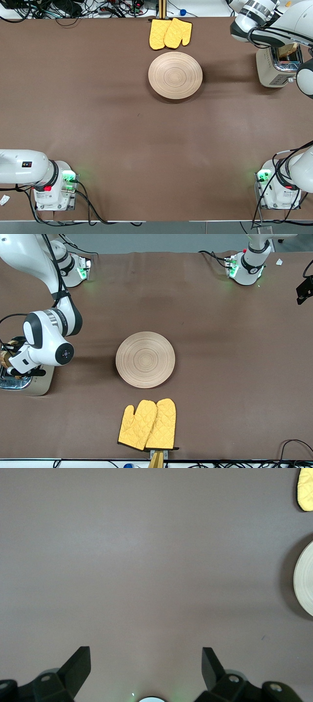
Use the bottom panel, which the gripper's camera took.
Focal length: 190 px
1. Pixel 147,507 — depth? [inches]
24.0 inches
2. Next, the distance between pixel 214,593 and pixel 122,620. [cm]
33.3 centimeters
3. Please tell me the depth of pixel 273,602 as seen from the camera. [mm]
628 millimeters
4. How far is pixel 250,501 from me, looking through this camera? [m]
0.585 meters
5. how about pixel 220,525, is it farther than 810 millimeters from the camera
no
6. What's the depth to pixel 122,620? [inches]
26.5 inches
